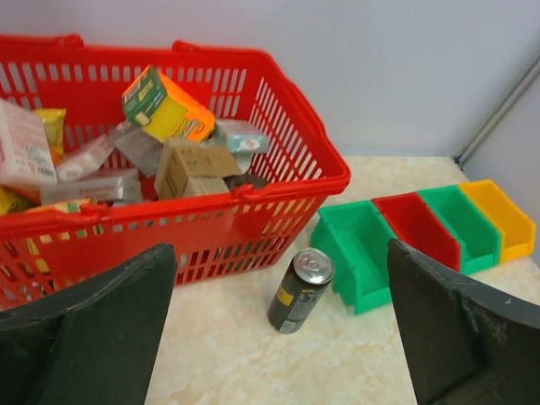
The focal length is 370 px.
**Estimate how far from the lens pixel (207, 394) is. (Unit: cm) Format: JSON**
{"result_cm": 47.0}

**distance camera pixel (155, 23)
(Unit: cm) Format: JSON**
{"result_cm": 56.9}

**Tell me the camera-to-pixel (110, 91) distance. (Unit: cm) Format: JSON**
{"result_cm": 56.1}

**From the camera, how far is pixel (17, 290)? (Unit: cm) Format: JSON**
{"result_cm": 40.7}

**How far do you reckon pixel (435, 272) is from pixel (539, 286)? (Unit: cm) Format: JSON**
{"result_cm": 84.2}

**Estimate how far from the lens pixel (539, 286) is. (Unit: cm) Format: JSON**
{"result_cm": 74.7}

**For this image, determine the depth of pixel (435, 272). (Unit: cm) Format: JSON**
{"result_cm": 10.4}

